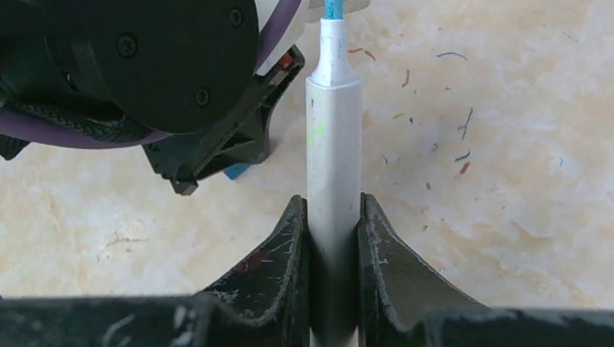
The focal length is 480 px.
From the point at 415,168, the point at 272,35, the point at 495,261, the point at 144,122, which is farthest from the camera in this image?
the point at 415,168

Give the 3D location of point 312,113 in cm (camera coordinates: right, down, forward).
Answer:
(0.1, -1.3, 10.5)

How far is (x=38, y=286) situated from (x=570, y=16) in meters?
0.435

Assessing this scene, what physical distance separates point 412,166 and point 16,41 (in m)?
0.248

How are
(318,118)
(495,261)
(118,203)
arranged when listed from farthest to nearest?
1. (118,203)
2. (495,261)
3. (318,118)

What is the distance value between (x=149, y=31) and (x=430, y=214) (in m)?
0.237

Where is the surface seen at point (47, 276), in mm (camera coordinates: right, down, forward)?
(-187, 74, 369)

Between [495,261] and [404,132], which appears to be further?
[404,132]

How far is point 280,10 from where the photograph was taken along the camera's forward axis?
169mm

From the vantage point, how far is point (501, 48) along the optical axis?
1.089 ft

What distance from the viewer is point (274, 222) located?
339 millimetres

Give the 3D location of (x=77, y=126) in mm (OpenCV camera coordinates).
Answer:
(-64, -13, 139)

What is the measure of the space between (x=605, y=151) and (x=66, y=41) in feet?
1.026

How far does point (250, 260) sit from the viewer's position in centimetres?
9.4

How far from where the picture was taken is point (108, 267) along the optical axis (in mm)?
360

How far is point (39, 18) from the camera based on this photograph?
108 mm

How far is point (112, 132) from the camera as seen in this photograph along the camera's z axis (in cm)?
14.0

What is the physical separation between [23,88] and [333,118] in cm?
9.5

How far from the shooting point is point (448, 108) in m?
0.330

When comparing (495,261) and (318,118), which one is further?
(495,261)

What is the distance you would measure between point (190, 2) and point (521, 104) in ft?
0.857

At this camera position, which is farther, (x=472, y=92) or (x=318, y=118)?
(x=472, y=92)

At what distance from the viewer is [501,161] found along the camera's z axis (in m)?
0.312
